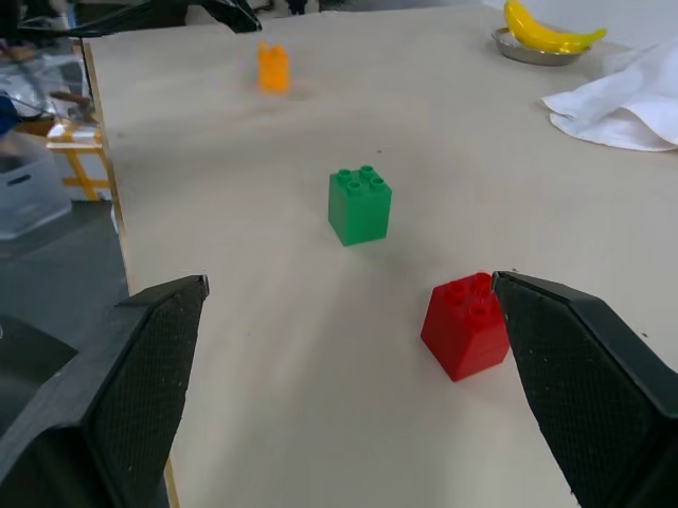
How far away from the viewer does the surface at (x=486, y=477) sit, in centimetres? ~16.6 cm.
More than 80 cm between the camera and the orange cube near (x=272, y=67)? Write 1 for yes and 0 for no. 0
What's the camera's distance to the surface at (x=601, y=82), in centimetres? ~46.0 cm.
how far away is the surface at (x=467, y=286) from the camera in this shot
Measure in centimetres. ~19.7 cm.
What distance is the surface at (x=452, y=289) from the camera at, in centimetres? ~19.3 cm.
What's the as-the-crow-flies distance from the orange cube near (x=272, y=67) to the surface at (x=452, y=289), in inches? ~14.6 in.
